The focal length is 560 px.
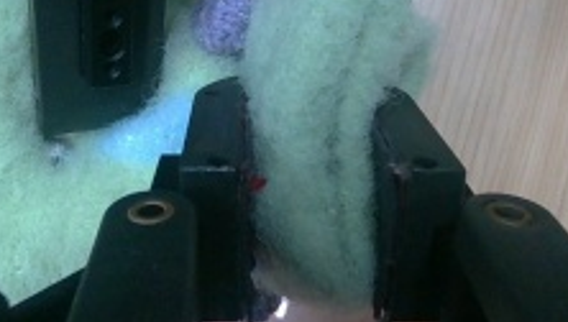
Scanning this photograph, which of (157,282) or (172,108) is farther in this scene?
(172,108)

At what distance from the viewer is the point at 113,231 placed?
63 millimetres

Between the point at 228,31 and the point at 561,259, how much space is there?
59 mm

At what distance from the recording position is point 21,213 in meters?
0.098

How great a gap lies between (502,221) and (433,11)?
0.207m

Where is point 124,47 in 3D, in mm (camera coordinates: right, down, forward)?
(-26, -18, 87)

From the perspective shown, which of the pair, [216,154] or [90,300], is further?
[216,154]

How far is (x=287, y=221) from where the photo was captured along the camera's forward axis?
0.086m

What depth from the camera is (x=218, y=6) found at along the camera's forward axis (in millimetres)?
92

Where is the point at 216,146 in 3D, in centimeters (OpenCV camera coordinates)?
(-0.9, -0.2, 7.7)

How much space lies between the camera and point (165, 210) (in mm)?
69

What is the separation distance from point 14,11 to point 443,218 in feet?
0.248

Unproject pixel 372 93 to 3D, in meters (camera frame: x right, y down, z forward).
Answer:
(0.013, -0.011, 0.087)

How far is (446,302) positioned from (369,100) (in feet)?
0.101

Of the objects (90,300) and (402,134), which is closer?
(90,300)

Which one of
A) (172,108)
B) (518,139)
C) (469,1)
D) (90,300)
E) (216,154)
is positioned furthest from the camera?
(469,1)

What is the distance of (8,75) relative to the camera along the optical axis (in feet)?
0.306

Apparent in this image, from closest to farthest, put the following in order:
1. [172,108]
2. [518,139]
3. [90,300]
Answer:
1. [90,300]
2. [172,108]
3. [518,139]

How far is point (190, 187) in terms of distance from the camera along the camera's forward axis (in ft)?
0.237

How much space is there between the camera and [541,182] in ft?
0.739

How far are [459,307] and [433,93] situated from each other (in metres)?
0.187

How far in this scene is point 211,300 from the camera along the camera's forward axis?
0.254 ft

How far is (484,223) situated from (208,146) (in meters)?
0.037
